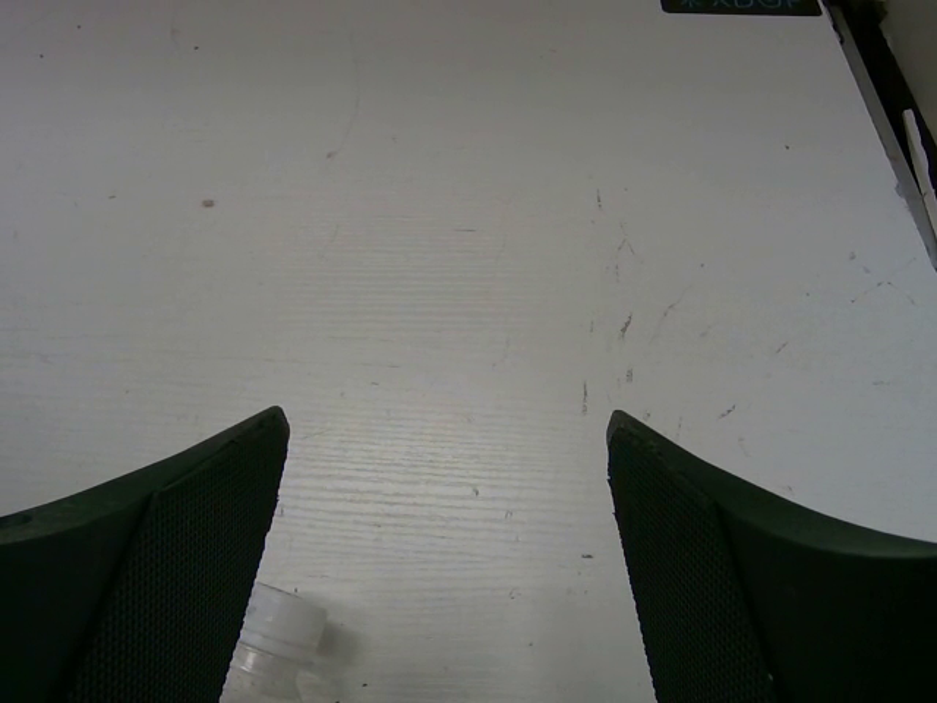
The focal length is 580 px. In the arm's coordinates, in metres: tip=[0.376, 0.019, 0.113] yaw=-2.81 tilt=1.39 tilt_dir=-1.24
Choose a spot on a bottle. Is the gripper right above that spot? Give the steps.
Bottle: pixel (284, 626)
Going straight down, the gripper lands at: (456, 517)
Gap right in the picture ~ -0.051 m
Gap up in the picture ~ -0.045 m
Picture right, in the arm's axes = (cos(yaw), sin(yaw)) = (cos(-2.81), sin(-2.81)) = (-0.946, -0.326)
Picture up, in the arm's axes = (-sin(yaw), cos(yaw)) = (0.326, -0.946)
Move = gap right * picture right + gap up * picture up = -0.051 * (-0.946, -0.326) + (-0.045) * (0.326, -0.946) = (0.034, 0.059) m
New position = tip + move = (0.376, 0.019) + (0.034, 0.059) = (0.410, 0.078) m
Length of the move = sqrt(0.034**2 + 0.059**2) = 0.068 m
Lined up (within 0.02 m)? 0.068 >= 0.02, so no
